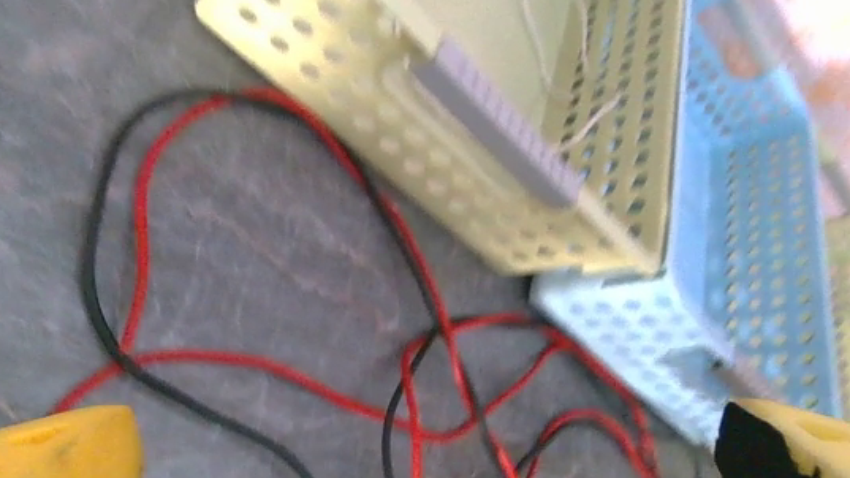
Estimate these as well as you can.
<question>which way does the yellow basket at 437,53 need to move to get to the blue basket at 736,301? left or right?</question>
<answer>right</answer>
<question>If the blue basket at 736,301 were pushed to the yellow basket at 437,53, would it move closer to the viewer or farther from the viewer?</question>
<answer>closer</answer>
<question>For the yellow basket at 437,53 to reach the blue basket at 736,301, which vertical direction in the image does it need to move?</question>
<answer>down</answer>
